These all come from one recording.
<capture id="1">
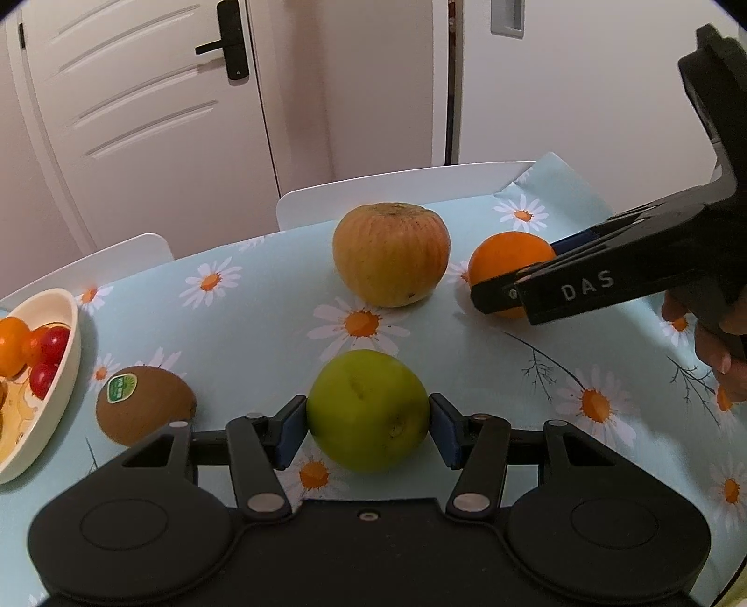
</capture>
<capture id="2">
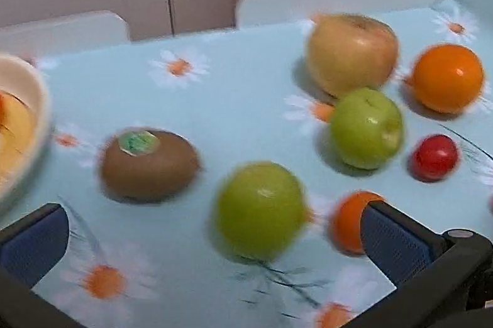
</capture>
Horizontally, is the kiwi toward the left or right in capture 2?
left

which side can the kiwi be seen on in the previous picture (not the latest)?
left

